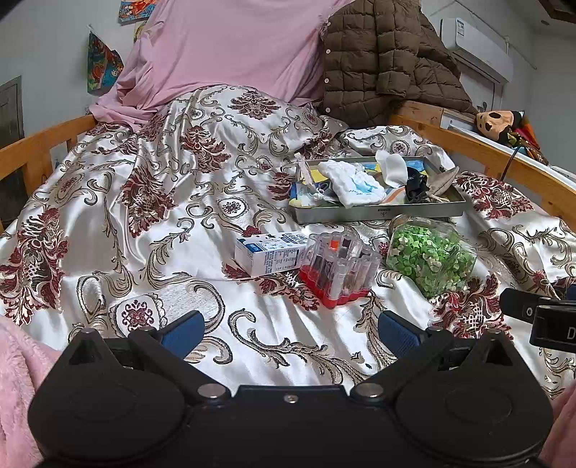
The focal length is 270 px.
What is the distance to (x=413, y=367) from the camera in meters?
0.069

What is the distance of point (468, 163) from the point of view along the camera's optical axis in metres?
0.628

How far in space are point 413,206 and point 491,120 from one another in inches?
22.66

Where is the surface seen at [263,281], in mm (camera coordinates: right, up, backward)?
(-35, -41, -334)

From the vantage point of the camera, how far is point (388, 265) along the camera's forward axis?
0.413 metres

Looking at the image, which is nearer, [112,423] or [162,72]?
[112,423]

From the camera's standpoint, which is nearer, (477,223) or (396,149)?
(477,223)

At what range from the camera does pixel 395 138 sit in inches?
31.12

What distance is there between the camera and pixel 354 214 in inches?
19.86

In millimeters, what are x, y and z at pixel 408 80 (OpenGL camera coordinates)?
(429, 617, -782)

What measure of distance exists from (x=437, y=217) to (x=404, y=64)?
2.201 feet

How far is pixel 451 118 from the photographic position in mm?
733

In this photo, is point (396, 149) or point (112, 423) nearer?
point (112, 423)

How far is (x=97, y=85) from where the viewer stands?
88.5 cm

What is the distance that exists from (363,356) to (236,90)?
0.975 meters

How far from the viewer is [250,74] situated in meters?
1.052

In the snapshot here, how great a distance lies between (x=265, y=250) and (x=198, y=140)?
514 millimetres

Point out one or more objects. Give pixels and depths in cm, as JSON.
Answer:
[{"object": "brown quilted jacket", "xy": [389, 58], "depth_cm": 77.3}, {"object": "crumpled white cloth", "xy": [392, 167], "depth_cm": 52.6}, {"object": "blue whale", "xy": [351, 185], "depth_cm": 48.8}, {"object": "shallow grey metal tray", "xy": [378, 212], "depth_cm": 49.9}, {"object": "pink pillow", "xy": [230, 50], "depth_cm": 96.1}]
